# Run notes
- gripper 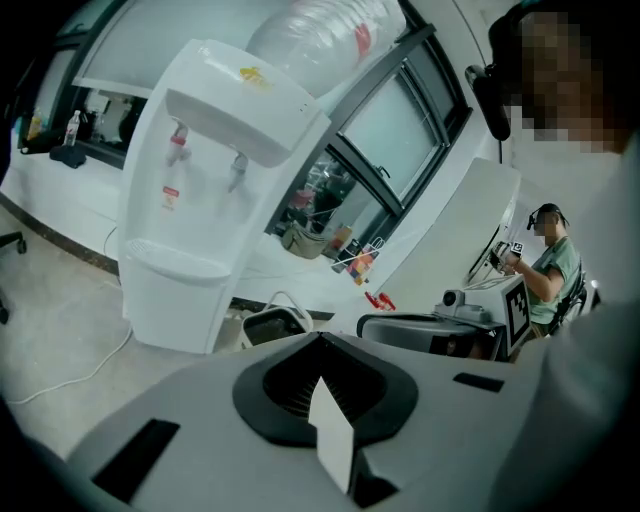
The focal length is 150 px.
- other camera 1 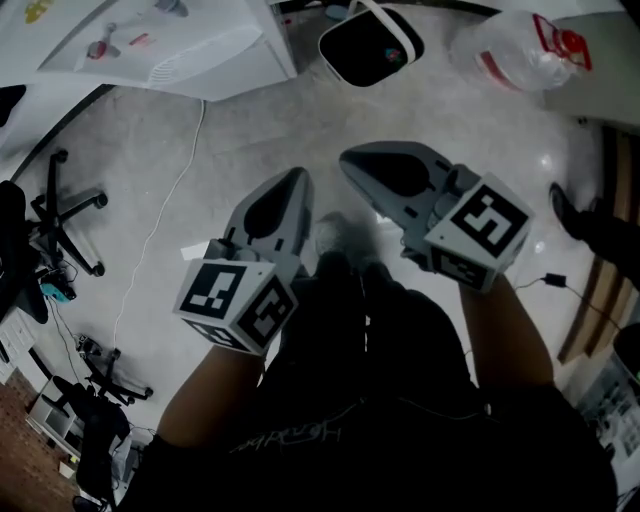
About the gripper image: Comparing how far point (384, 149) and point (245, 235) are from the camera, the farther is point (384, 149).
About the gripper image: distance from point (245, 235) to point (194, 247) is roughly 122 mm
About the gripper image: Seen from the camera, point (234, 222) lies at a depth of 284 mm.
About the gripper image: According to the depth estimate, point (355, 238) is 1432 mm from the camera.
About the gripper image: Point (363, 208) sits 1261 mm from the camera.
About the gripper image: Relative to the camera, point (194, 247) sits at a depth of 272 mm.
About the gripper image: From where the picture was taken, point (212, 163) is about 211 mm away.
